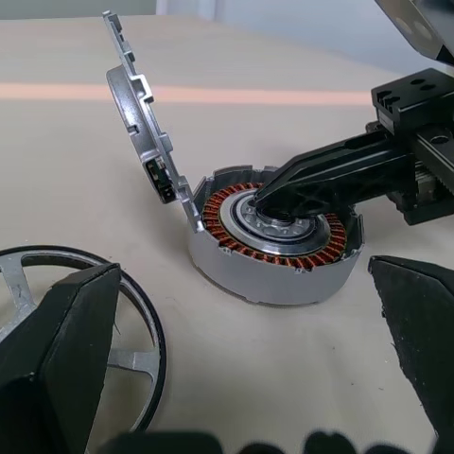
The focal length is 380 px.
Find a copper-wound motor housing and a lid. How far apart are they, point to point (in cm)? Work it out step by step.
Copper-wound motor housing: pixel (267, 276), depth ≈ 15.9 cm
Lid: pixel (129, 85), depth ≈ 13.1 cm
Offset across the image ≈ 8.8 cm
Depth offset = 15.9 − 13.1 = 2.8 cm
Distance = √(offset across the image² + depth offset²) = √(8.8² + 2.8²) = 9.2 cm
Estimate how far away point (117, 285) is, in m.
0.103
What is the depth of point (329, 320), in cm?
16.5
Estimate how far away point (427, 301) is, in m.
0.078
